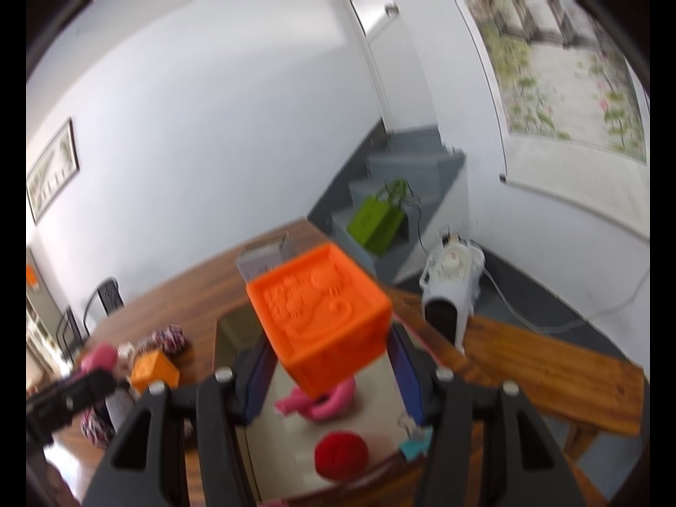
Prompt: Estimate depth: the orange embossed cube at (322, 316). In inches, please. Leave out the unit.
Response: 3.9

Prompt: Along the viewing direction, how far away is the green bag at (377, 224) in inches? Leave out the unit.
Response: 43.2

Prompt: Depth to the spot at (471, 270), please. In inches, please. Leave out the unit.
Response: 19.4

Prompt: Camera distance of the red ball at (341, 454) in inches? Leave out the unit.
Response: 4.8

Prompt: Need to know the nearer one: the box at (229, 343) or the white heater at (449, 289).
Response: box

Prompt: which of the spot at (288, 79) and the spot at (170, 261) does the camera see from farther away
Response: spot at (170, 261)

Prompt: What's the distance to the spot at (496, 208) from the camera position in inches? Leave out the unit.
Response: 38.1

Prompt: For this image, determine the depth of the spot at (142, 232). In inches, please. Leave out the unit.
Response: 62.4

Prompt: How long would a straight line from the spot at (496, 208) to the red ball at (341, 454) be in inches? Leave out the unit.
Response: 48.7

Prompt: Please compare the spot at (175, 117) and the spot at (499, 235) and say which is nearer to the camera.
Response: spot at (499, 235)

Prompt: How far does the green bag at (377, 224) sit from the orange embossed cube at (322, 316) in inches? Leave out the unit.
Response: 41.1

